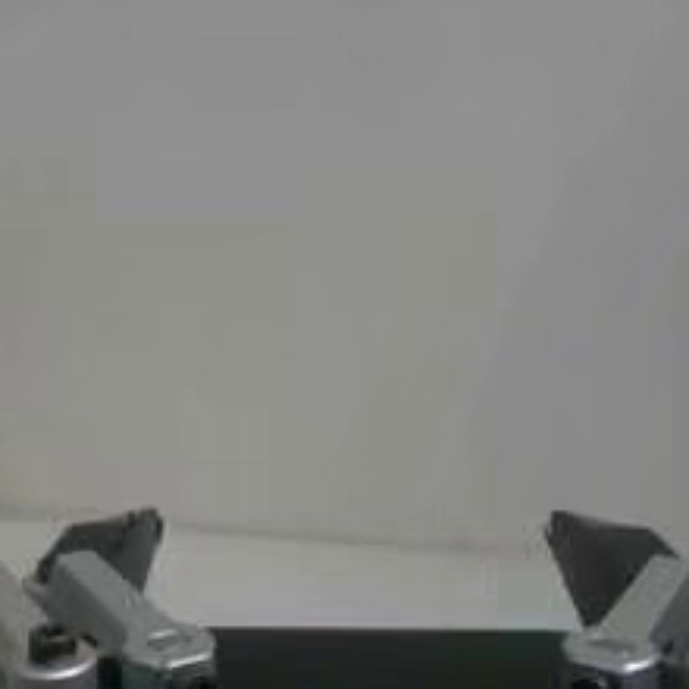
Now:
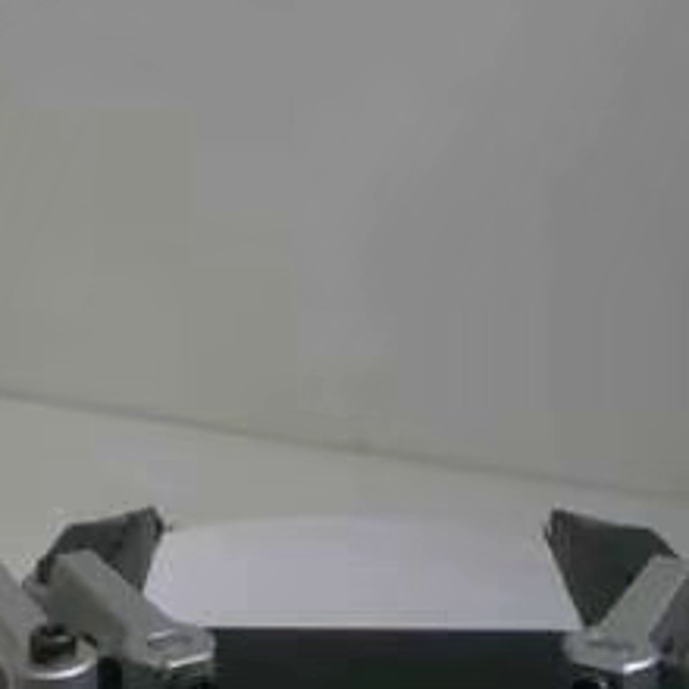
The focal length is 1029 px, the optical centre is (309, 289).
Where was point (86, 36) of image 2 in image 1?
[165, 173]
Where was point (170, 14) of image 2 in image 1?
[241, 145]
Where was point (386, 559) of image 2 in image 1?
hidden
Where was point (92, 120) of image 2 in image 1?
[179, 252]
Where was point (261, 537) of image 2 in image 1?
hidden
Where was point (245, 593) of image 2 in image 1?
out of view
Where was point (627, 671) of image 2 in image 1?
on the gripper
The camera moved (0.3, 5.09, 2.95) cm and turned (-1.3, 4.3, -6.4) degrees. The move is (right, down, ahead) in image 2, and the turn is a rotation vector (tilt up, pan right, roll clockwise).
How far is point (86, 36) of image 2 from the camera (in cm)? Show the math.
Match in image 1: (165, 173)
Lens distortion: small
Without the rotation = (165, 173) rotated by (1.3, -4.3, 6.4) degrees = (100, 128)
Parallax in y = 128 − 36 = 92 px
Pixels from centre = 128 − 289 = -161 px
Depth = (focal length × move down − pixels from centre × move ahead) ÷ parallax = (1029 × 5.09 − (-161) × 2.95) ÷ 92 = (5237.61 − (-474.95)) ÷ 92 = 5712.56 ÷ 92 = 62.1 cm
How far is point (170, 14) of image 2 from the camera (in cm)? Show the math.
Match in image 1: (241, 145)
Lens distortion: small
Without the rotation = (241, 145) rotated by (1.3, -4.3, 6.4) degrees = (181, 109)
Parallax in y = 109 − 14 = 95 px
Pixels from centre = 109 − 289 = -180 px
Depth = (focal length × move down − pixels from centre × move ahead) ÷ parallax = (1029 × 5.09 − (-180) × 2.95) ÷ 95 = (5237.61 − (-531)) ÷ 95 = 5768.61 ÷ 95 = 60.7 cm
